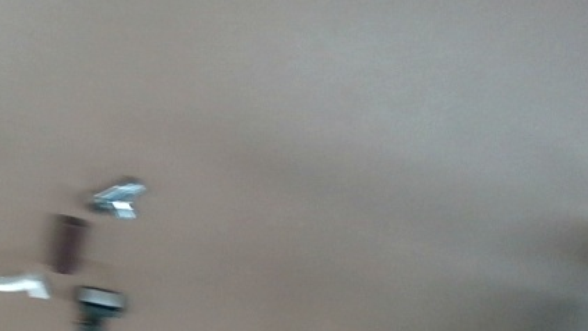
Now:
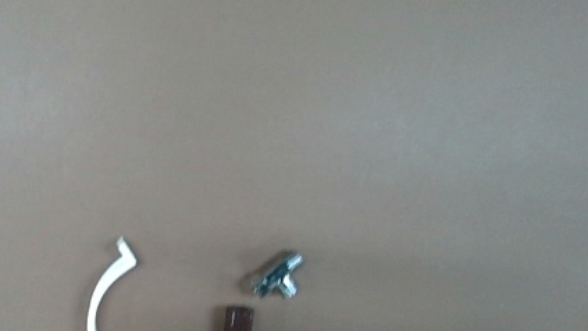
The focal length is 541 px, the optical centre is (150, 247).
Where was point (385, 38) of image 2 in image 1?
out of view
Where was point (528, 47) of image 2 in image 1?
[397, 39]
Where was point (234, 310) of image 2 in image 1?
[69, 222]
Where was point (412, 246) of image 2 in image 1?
[246, 199]
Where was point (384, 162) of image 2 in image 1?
[239, 115]
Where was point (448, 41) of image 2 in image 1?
[327, 12]
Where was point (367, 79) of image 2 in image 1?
[242, 31]
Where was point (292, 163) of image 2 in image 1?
[153, 95]
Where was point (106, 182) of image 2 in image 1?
out of view
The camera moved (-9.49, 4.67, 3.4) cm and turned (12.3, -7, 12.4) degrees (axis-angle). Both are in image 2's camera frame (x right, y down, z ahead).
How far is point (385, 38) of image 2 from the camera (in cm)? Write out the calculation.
In image 1: out of view, so can't triangulate
Estimated depth: about 54.8 cm
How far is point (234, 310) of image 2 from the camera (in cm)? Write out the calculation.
In image 1: (69, 222)
Lens distortion: small
With the camera's turn undone = (69, 222) rotated by (-12.3, 7, -12.4) degrees = (144, 349)
Disparity in x = 144 - 234 = -90 px
Pixels from centre = 144 - 150 = -6 px
Depth = (focal length * move right - pixels from centre * move ahead) / disparity = (541 * (-9.49) - (-6) * 3.4) / (-90) = (-5134.09 - (-20.4)) / (-90) = -5113.69 / (-90) = 56.8 cm
